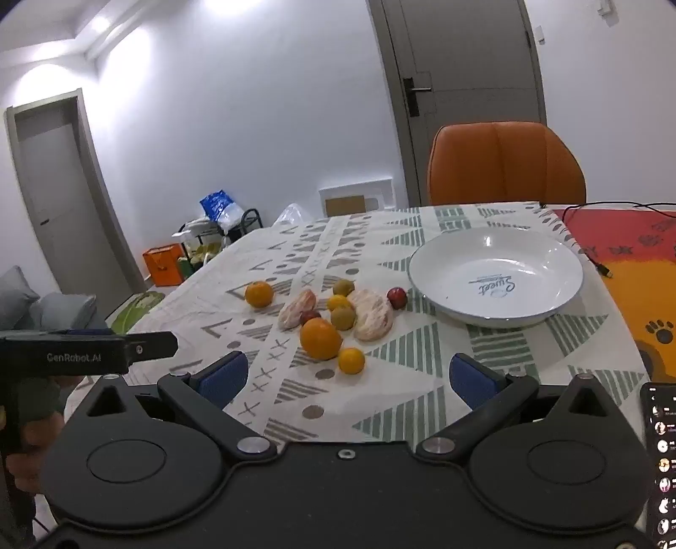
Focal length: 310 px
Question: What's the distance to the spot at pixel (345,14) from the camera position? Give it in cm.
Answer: 131.3 centimeters

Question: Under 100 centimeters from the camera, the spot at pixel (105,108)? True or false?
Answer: false

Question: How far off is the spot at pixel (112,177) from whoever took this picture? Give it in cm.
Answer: 210.5 centimeters

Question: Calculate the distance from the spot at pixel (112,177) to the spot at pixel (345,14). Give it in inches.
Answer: 90.0 inches

